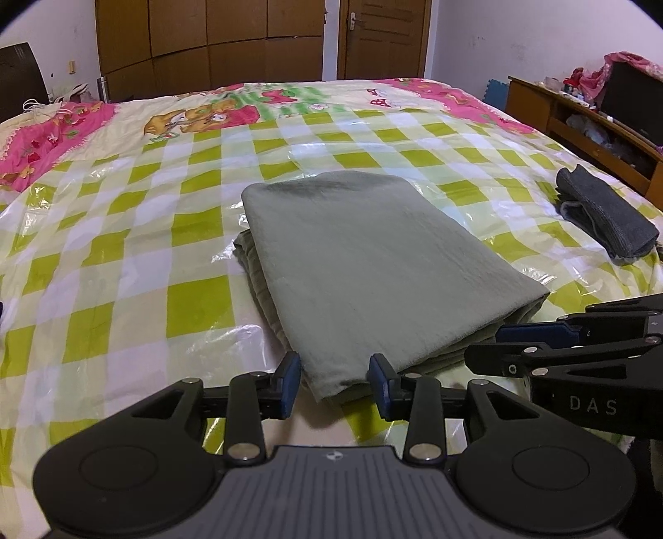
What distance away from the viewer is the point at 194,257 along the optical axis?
0.26 meters

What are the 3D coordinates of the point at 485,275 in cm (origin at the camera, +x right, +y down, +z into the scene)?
(11.8, -1.0, 21.9)

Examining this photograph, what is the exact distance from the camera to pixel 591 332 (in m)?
0.13

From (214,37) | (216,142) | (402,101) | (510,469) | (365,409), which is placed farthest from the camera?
(214,37)

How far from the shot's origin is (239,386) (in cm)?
9.1

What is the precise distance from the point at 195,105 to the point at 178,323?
0.86m

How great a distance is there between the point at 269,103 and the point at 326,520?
0.81 metres

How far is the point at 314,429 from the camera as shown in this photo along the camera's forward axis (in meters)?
0.16

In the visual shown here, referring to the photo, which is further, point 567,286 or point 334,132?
point 334,132

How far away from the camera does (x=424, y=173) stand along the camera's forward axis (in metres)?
0.40

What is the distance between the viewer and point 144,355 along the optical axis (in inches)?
7.50

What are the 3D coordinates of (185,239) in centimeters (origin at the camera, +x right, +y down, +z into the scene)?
(-14.6, -4.9, 27.7)

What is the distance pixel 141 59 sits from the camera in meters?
1.38

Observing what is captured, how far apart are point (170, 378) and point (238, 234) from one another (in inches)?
5.92

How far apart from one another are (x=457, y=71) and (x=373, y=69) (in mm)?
785

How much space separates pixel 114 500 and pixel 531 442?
90mm

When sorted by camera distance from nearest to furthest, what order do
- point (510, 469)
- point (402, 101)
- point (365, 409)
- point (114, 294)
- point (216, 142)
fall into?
point (510, 469) < point (365, 409) < point (114, 294) < point (216, 142) < point (402, 101)

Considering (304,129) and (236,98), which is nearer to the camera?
(304,129)

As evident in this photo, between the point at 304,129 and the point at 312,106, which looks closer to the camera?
the point at 304,129

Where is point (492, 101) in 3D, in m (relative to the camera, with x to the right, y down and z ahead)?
(1.155, -1.358, 1.714)

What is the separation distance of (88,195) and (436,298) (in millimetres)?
518

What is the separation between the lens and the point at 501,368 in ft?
0.45

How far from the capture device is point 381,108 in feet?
2.09
